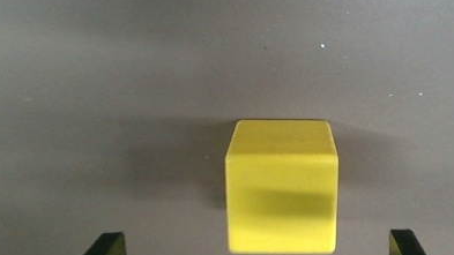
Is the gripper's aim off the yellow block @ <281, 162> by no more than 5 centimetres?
Yes.
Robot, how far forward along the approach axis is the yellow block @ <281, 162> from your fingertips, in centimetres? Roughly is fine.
Measured along the approach axis, the fingertips are short of the yellow block @ <281, 162> by 4 centimetres.
